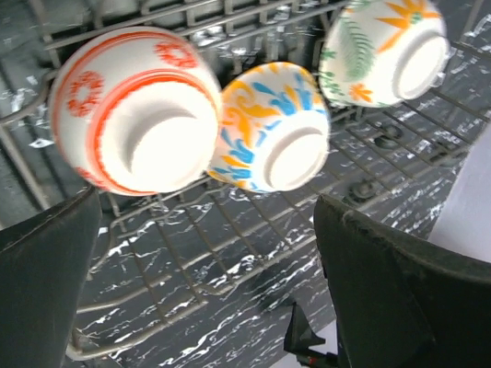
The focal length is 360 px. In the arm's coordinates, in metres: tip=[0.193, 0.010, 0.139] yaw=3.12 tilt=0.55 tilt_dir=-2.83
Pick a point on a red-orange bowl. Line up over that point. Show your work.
Red-orange bowl: pixel (138, 124)
Going straight down, the gripper lands at: (153, 127)
Gap right in the image ≈ -0.006 m
Gap up in the image ≈ 0.000 m
Image right, in the arm's axes = (cos(yaw), sin(yaw)) = (cos(3.12), sin(3.12)) = (-1.000, 0.022)
Image up, in the arm's axes = (-sin(yaw), cos(yaw)) = (-0.022, -1.000)
Move = gap right × image right + gap up × image up = -0.006 × (-1.000, 0.022) + 0.000 × (-0.022, -1.000) = (0.006, 0.000) m
Goal = tip + move = (0.193, 0.010) + (0.006, 0.000) = (0.199, 0.010) m
Distance to move = √(0.006² + 0.000²) = 0.006 m
Lined up before the move (within 0.02 m)? 0.006 < 0.02, so yes
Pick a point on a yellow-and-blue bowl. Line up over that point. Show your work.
Yellow-and-blue bowl: pixel (272, 138)
Going straight down, the gripper lands at: (153, 127)
Gap right in the image ≈ 0.089 m
Gap up in the image ≈ -0.049 m
Image right, in the arm's axes = (cos(yaw), sin(yaw)) = (cos(3.12), sin(3.12)) = (-1.000, 0.022)
Image up, in the arm's axes = (-sin(yaw), cos(yaw)) = (-0.022, -1.000)
Move = gap right × image right + gap up × image up = 0.089 × (-1.000, 0.022) + (-0.049) × (-0.022, -1.000) = (-0.088, 0.051) m
Goal = tip + move = (0.193, 0.010) + (-0.088, 0.051) = (0.105, 0.061) m
Distance to move = √((-0.088)² + 0.051²) = 0.102 m
Lined up before the move (within 0.02 m)? 0.102 ≥ 0.02, so no
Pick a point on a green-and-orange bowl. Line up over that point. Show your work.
Green-and-orange bowl: pixel (382, 56)
Going straight down, the gripper lands at: (153, 127)
Gap right in the image ≈ 0.195 m
Gap up in the image ≈ -0.013 m (measured in the arm's xy plane; from this camera angle, the point appears above the landing spot)
Image right, in the arm's axes = (cos(yaw), sin(yaw)) = (cos(3.12), sin(3.12)) = (-1.000, 0.022)
Image up, in the arm's axes = (-sin(yaw), cos(yaw)) = (-0.022, -1.000)
Move = gap right × image right + gap up × image up = 0.195 × (-1.000, 0.022) + (-0.013) × (-0.022, -1.000) = (-0.195, 0.017) m
Goal = tip + move = (0.193, 0.010) + (-0.195, 0.017) = (-0.002, 0.027) m
Distance to move = √((-0.195)² + 0.017²) = 0.196 m
Lined up before the move (within 0.02 m)? 0.196 ≥ 0.02, so no
